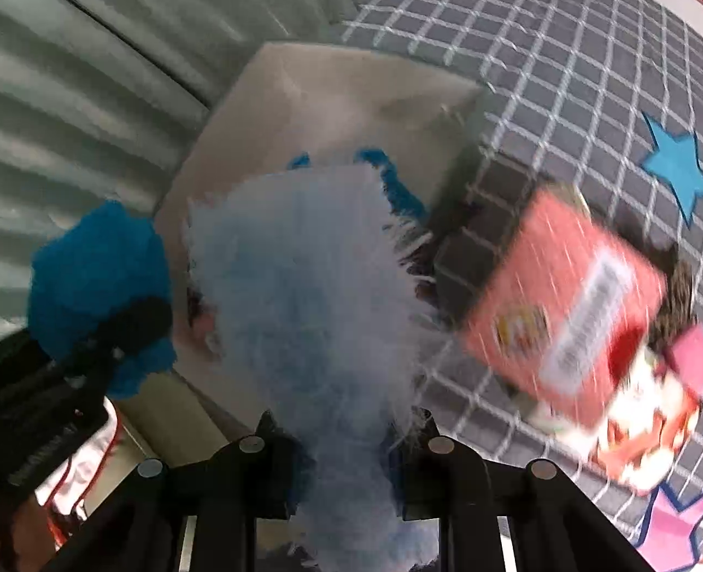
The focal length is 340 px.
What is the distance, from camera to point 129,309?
11.6 centimetres

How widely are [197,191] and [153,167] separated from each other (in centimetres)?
65.4

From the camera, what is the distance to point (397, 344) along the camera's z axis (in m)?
0.09

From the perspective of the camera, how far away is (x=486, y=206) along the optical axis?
268 mm

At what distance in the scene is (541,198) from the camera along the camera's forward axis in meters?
0.12

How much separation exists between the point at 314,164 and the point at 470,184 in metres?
0.15

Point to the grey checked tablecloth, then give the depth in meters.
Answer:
(552,57), 0.257 meters

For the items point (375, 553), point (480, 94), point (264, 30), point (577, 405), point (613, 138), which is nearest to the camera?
point (375, 553)

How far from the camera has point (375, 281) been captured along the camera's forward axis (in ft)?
0.30

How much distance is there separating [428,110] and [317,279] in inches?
9.28

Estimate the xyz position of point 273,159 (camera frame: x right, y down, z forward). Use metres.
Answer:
(-0.079, -0.129, 0.320)

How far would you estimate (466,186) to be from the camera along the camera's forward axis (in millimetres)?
274

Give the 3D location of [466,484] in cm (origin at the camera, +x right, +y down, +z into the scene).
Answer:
(2.5, 4.4, 6.2)

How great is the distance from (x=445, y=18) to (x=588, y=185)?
251 millimetres

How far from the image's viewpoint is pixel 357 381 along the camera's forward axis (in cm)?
8.7

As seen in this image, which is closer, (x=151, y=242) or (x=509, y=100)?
(x=151, y=242)

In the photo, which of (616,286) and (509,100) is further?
(509,100)

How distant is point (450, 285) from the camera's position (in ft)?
0.89

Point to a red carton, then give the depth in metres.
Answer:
(569, 325), 0.112 metres
